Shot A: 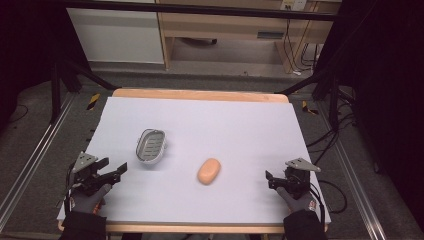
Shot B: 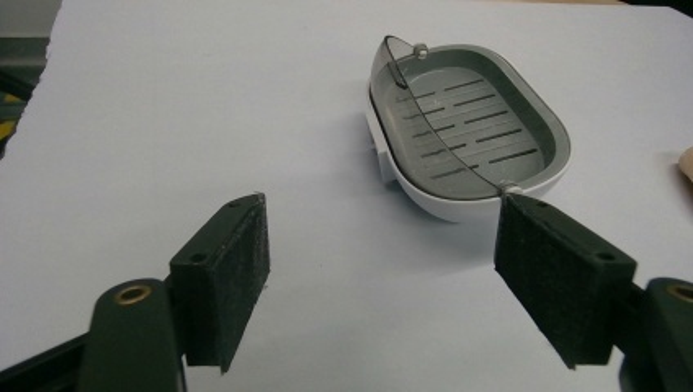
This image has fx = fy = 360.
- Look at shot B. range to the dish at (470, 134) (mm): 201
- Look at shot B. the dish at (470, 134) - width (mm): 103
